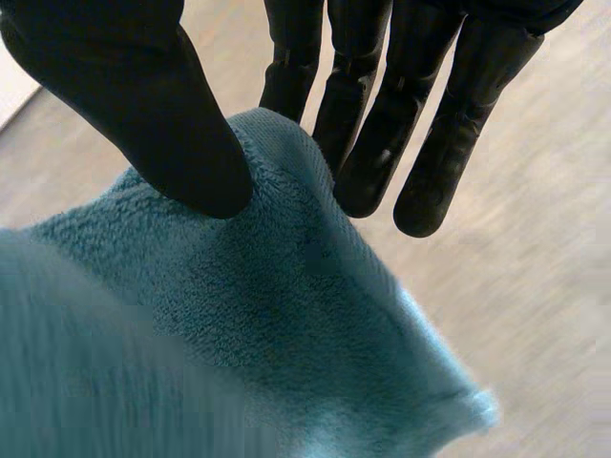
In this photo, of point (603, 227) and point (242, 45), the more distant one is point (242, 45).
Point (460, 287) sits 573 mm from the camera.
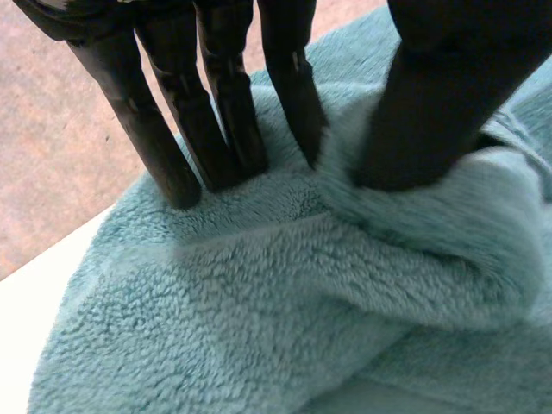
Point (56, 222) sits 595 mm from the camera.
